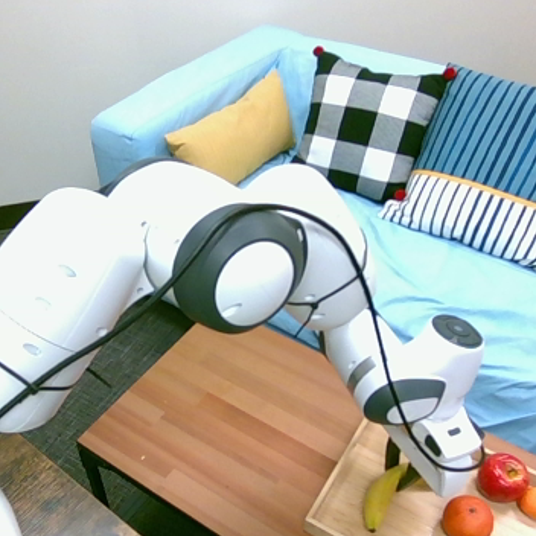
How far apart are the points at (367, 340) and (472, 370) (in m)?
0.14
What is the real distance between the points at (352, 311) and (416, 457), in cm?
42.4
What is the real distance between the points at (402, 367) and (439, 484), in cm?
22.8
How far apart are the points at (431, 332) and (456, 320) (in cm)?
4.4
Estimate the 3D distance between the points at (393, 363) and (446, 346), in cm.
6.8
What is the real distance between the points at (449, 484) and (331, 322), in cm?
40.4
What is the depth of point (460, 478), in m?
0.87
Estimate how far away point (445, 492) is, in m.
0.89
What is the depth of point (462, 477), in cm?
87.2
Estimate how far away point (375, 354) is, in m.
0.81
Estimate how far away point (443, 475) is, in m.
0.87
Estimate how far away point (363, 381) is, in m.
0.80
